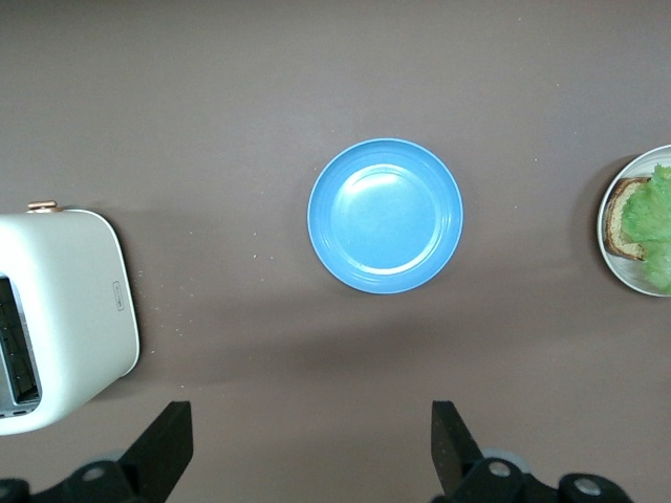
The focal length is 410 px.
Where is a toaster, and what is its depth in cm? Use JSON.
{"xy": [62, 304], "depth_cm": 41.1}
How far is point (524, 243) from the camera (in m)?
0.547
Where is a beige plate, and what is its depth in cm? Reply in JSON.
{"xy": [614, 262], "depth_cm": 53.8}
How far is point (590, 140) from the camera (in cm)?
53.1
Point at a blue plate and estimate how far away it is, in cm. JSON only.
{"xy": [386, 216], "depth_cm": 53.5}
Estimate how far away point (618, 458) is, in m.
0.587
